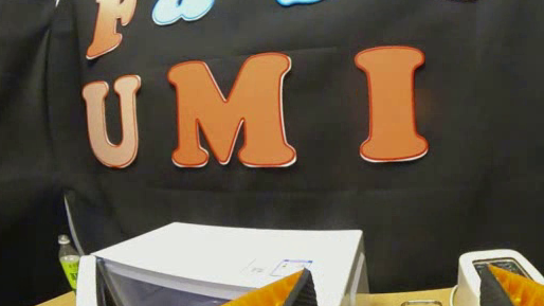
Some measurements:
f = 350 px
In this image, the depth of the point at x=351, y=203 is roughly 0.782m.
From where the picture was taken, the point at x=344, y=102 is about 0.776m away.
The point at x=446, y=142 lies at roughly 0.704m from the camera.
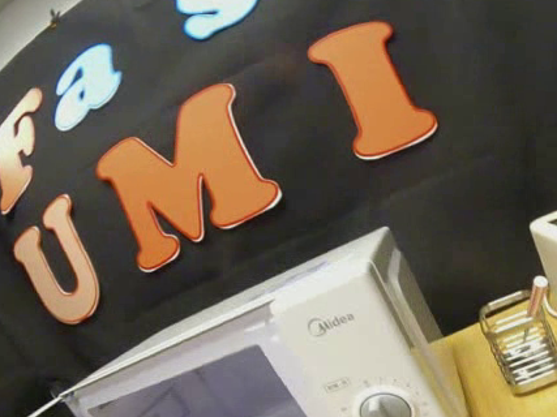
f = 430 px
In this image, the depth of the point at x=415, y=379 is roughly 0.259m.
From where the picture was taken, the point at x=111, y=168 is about 0.902m away.
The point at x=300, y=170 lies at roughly 0.775m from the camera.
